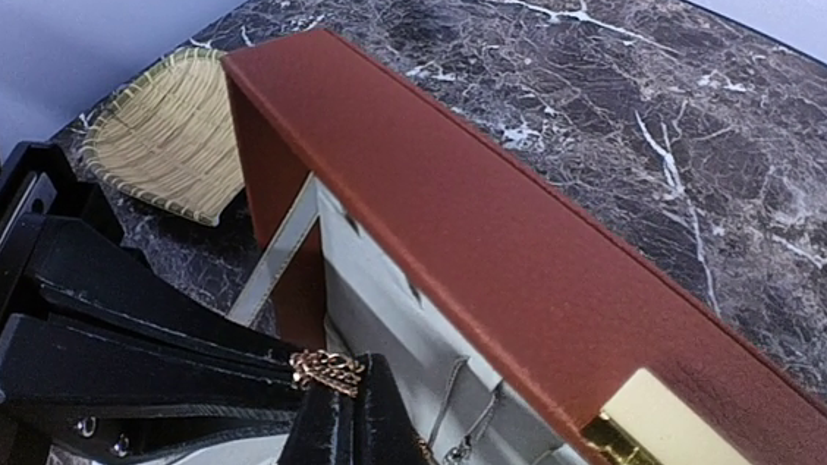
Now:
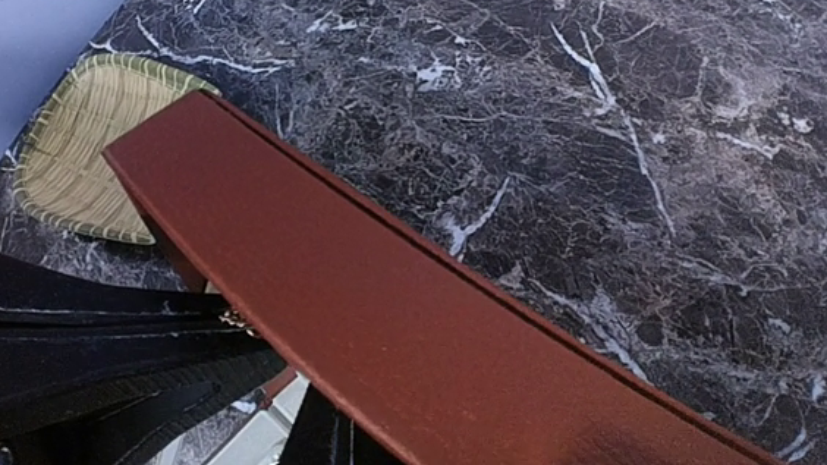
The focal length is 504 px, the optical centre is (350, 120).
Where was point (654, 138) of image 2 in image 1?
[714, 230]
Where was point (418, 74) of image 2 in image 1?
[505, 132]
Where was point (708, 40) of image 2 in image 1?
[777, 151]
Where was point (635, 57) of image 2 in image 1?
[708, 155]
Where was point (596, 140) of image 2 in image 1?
[660, 221]
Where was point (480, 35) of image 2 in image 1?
[568, 110]
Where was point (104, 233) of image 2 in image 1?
[166, 206]
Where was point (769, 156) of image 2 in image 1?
[818, 265]
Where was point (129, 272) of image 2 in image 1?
[178, 251]
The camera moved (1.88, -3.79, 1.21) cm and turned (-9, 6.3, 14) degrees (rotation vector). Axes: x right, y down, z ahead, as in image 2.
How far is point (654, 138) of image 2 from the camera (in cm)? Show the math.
Match in image 1: (714, 230)
Lens distortion: too large to triangulate
Depth by eye ≈ 27.1 cm
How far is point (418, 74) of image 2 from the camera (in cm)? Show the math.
Match in image 1: (505, 132)
Lens distortion: small
Without the rotation = (505, 132) rotated by (9, -6.3, -14) degrees = (437, 23)
Shift in y = 23 - 74 = -51 px
Pixels from centre = 23 - 120 = -97 px
Depth = (focal length × move down - pixels from centre × move ahead) / shift = (504 × (-3.79) - (-97) × 1.21) / (-51) = (-1910.16 - (-117.37)) / (-51) = -1792.79 / (-51) = 35.2 cm
